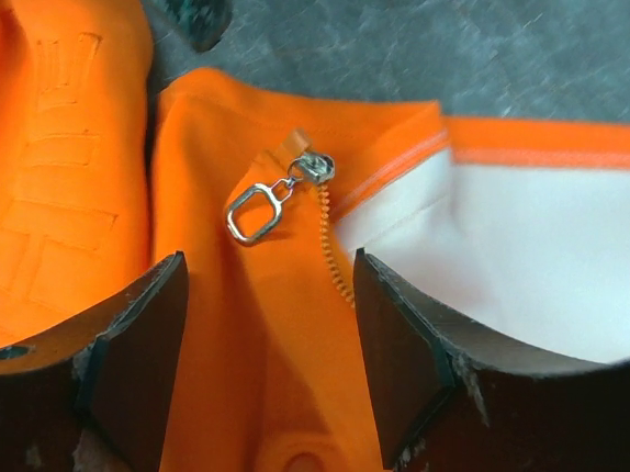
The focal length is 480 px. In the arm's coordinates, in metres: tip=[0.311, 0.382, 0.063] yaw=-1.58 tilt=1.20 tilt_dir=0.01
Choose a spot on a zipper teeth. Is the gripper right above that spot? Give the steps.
Zipper teeth: at (340, 284)
Where the gripper would land: (275, 280)
Error right in the image ≈ 0.024 m
Error up in the image ≈ -0.002 m
Image right, in the arm's axes = (cos(yaw), sin(yaw)) = (cos(-1.58), sin(-1.58)) = (-0.009, -1.000)
Image up, in the arm's axes = (-sin(yaw), cos(yaw)) = (1.000, -0.009)
Move = error right × image right + error up × image up = 0.024 × (-0.009, -1.000) + (-0.002) × (1.000, -0.009) = (-0.002, -0.024) m
Target = tip + move = (0.311, 0.382) + (-0.002, -0.024) = (0.309, 0.358) m
Distance to move = √((-0.002)² + (-0.024)²) = 0.024 m
Lined up (within 0.02 m)? 0.024 ≥ 0.02, so no
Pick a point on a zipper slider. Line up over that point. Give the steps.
Zipper slider: at (311, 169)
Where the gripper would land: (275, 280)
Error right in the image ≈ 0.014 m
Error up in the image ≈ 0.037 m
Image right, in the arm's axes = (cos(yaw), sin(yaw)) = (cos(-1.58), sin(-1.58)) = (-0.009, -1.000)
Image up, in the arm's axes = (-sin(yaw), cos(yaw)) = (1.000, -0.009)
Move = error right × image right + error up × image up = 0.014 × (-0.009, -1.000) + 0.037 × (1.000, -0.009) = (0.037, -0.014) m
Target = tip + move = (0.311, 0.382) + (0.037, -0.014) = (0.348, 0.368) m
Distance to move = √(0.037² + (-0.014)²) = 0.040 m
Lined up to begin with (within 0.02 m)? 0.040 ≥ 0.02, so no
